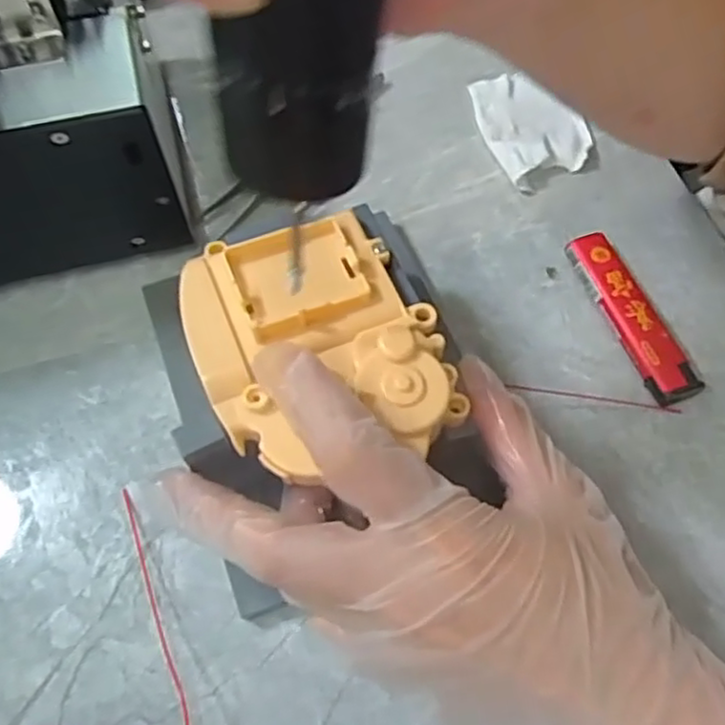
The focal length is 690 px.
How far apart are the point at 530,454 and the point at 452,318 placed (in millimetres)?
91

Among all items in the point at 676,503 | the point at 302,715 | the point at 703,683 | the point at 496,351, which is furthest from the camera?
the point at 496,351

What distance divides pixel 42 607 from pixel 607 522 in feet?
0.616

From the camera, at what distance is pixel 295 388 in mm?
193

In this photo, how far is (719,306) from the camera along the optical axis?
289 millimetres

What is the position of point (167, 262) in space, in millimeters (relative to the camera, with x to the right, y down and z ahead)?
(-85, -44, 300)

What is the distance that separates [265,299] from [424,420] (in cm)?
6.7

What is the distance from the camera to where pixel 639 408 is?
10.47 inches

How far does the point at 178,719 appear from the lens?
0.221 meters

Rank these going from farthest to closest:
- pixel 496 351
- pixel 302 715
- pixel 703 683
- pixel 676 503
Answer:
pixel 496 351 > pixel 676 503 > pixel 302 715 > pixel 703 683

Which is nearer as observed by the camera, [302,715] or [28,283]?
[302,715]

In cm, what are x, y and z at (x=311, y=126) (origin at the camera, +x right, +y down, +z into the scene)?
(-1.0, -4.7, 13.7)

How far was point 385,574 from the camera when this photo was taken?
0.185m

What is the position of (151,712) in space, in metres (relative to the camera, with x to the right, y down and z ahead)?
(-0.067, 0.112, 0.222)

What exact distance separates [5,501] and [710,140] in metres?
0.292

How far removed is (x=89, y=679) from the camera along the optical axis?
0.226 metres

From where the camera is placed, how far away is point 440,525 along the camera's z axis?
0.585 ft

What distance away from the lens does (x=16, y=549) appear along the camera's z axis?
0.245 m

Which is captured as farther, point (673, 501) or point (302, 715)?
point (673, 501)

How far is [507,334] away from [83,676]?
0.197 meters

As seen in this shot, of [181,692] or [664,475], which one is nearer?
[181,692]

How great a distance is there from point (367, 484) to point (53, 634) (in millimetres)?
133

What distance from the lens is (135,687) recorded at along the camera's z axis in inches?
8.85
